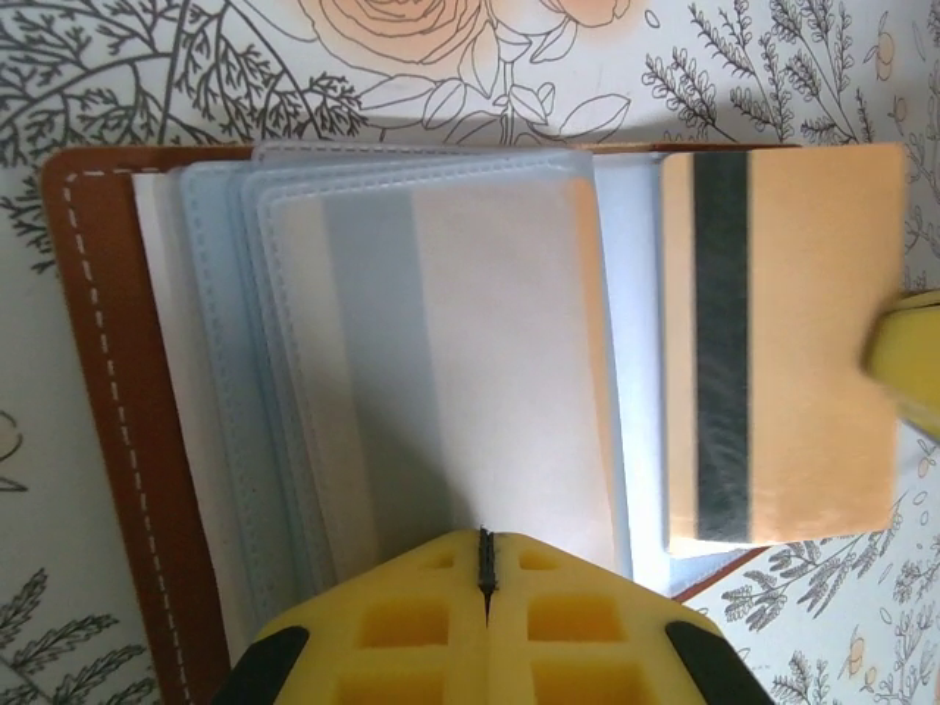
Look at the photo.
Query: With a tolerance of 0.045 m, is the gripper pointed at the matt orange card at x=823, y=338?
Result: no
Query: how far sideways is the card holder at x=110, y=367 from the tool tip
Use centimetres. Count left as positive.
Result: 4.8
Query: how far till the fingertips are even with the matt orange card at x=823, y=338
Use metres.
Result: 0.044
